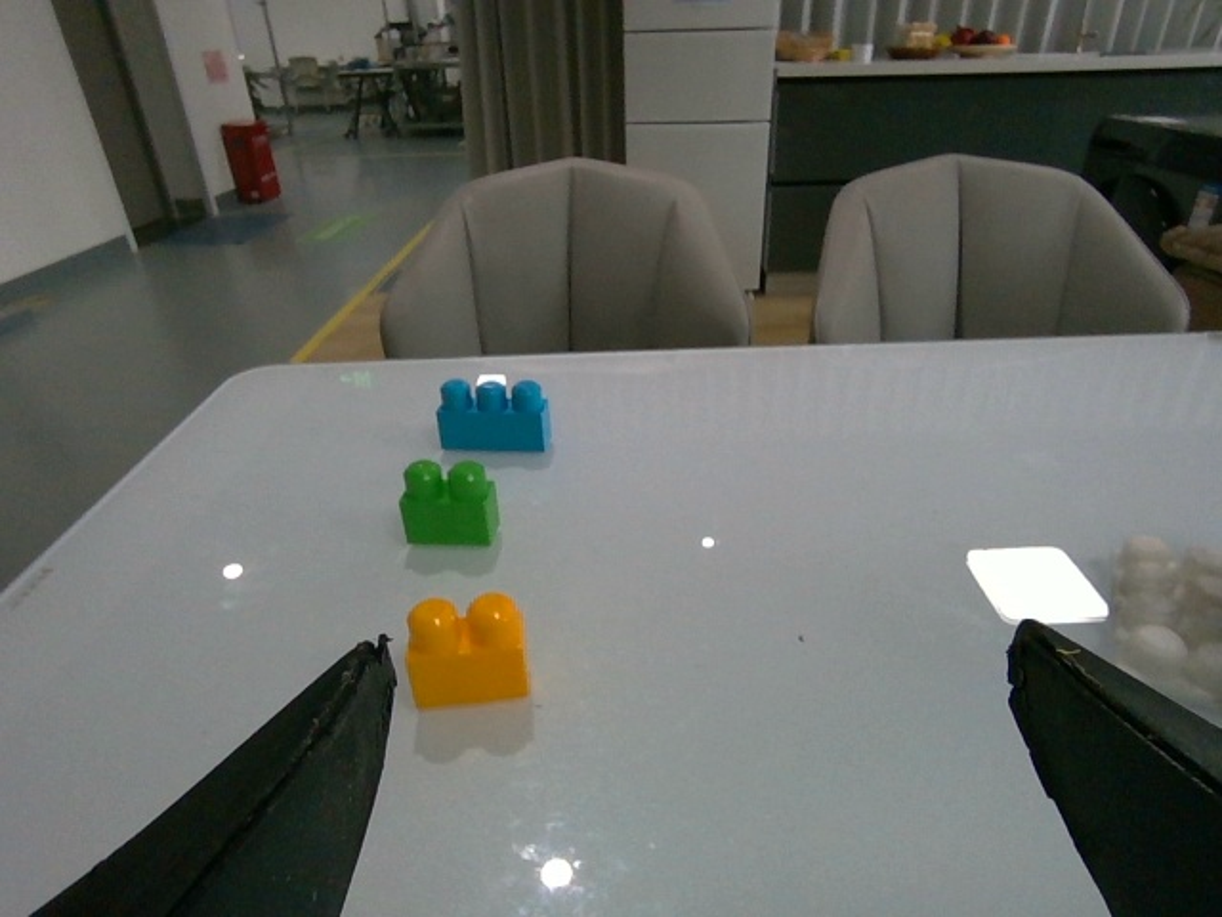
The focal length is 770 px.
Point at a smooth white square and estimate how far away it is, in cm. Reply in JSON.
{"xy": [1035, 583], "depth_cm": 49.4}
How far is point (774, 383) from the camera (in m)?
0.81
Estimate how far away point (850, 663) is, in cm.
44.2
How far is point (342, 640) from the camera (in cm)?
47.1
